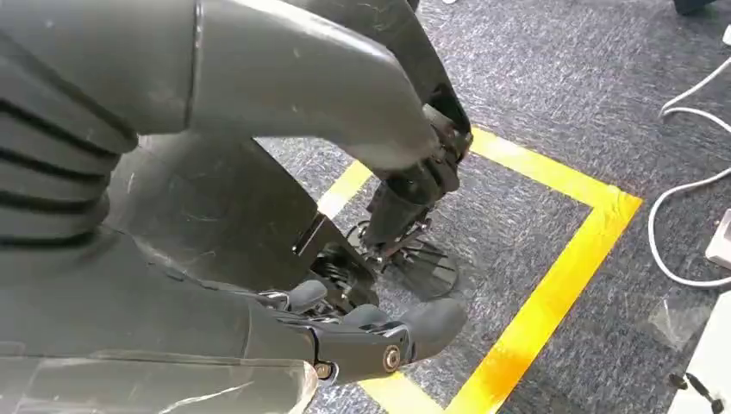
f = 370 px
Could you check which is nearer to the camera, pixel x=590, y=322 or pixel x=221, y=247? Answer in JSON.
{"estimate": "pixel x=221, y=247"}

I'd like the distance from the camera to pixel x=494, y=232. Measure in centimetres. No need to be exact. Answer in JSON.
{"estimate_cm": 50}

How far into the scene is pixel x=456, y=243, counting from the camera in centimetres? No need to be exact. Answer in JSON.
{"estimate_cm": 51}

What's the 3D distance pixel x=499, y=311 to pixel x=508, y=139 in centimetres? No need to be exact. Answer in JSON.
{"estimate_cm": 25}

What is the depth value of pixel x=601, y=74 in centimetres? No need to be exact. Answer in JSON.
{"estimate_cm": 54}

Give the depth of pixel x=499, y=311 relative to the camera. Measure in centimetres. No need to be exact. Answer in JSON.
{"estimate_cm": 46}

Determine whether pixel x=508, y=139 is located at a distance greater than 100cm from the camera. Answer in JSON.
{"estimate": false}

